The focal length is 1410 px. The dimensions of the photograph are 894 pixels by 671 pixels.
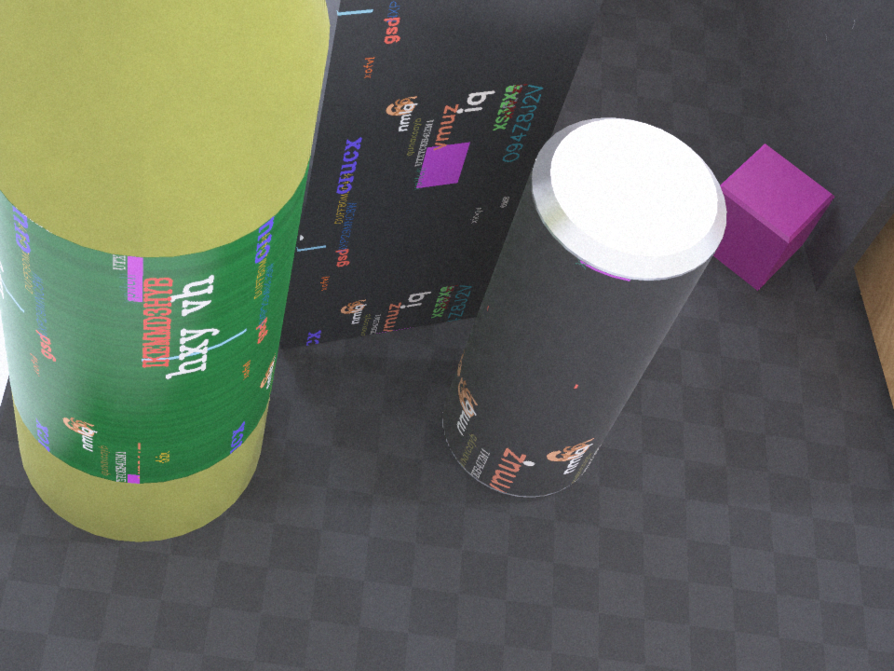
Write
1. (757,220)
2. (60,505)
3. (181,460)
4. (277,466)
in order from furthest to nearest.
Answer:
(757,220) → (277,466) → (60,505) → (181,460)

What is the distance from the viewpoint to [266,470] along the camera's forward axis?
0.452m

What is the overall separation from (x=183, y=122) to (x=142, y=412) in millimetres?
111

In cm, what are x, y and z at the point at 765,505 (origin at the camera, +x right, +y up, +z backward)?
(10.9, -5.8, -48.0)

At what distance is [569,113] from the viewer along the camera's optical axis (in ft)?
1.841

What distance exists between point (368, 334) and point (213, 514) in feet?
0.286

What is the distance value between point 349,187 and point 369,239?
0.029 m

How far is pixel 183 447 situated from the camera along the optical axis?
1.266 ft

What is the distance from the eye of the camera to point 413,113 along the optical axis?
38.9 cm

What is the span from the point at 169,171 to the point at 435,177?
5.71 inches

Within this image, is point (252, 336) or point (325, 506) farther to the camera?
point (325, 506)

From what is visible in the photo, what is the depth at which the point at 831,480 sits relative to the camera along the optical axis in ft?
1.610

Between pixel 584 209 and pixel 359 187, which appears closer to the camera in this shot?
pixel 584 209

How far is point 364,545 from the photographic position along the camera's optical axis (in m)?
0.444

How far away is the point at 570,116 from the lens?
0.560m

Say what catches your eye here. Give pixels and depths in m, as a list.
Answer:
- cube (767, 215): 0.507 m

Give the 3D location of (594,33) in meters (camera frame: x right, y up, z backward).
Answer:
(0.062, 0.126, -0.589)

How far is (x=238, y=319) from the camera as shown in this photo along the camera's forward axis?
0.345 m
